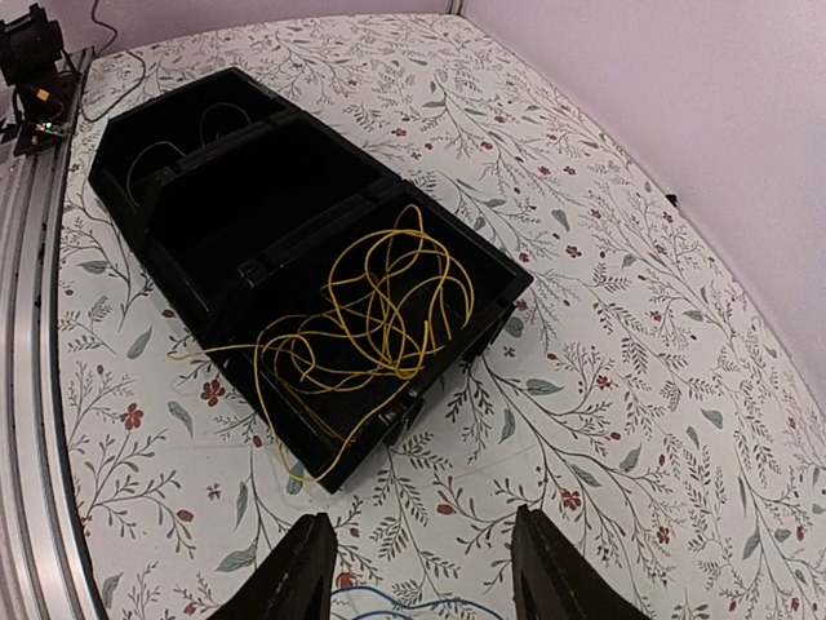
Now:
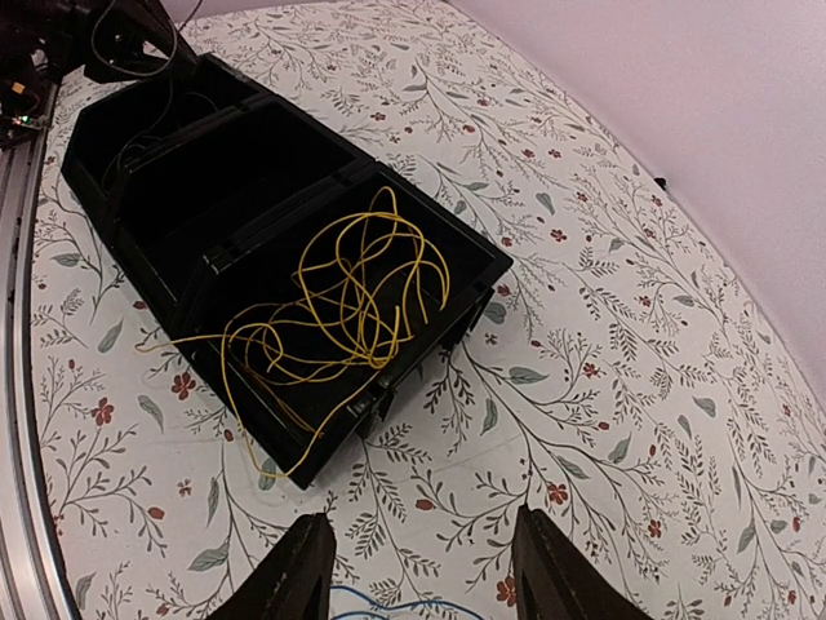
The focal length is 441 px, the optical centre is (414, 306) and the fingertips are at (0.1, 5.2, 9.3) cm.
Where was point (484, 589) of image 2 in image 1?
[501, 590]
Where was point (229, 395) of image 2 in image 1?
[261, 403]
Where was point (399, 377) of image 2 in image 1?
[427, 388]
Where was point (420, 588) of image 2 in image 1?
[440, 589]
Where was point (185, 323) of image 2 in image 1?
[218, 333]
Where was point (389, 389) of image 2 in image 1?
[418, 399]
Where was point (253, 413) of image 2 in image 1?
[285, 421]
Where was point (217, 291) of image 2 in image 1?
[251, 303]
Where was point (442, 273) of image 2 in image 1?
[465, 289]
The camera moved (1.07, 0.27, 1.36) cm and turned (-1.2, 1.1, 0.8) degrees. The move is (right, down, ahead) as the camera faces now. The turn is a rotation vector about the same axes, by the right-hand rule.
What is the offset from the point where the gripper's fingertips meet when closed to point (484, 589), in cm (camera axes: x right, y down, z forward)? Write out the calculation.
In image 1: (501, 590)
Lens distortion: too large to triangulate
Depth by eye ~ 23.1 cm
Right of the camera ~ 4.3 cm
Down from the camera ~ 17.4 cm
From the fingertips = (right, down, depth) - fingertips = (4.3, 17.4, 23.1) - (0.1, 5.2, 9.3) = (4.2, 12.2, 13.8) cm
Would closing now pinch that exact spot? no
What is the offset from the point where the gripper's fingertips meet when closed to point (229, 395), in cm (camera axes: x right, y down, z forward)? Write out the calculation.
In image 1: (261, 403)
Lens distortion: too large to triangulate
Depth by eye ~ 22.7 cm
Right of the camera ~ -10.3 cm
Down from the camera ~ 5.0 cm
From the fingertips = (right, down, depth) - fingertips = (-10.3, 5.0, 22.7) - (0.1, 5.2, 9.3) = (-10.4, -0.2, 13.4) cm
Would closing now pinch that exact spot? no
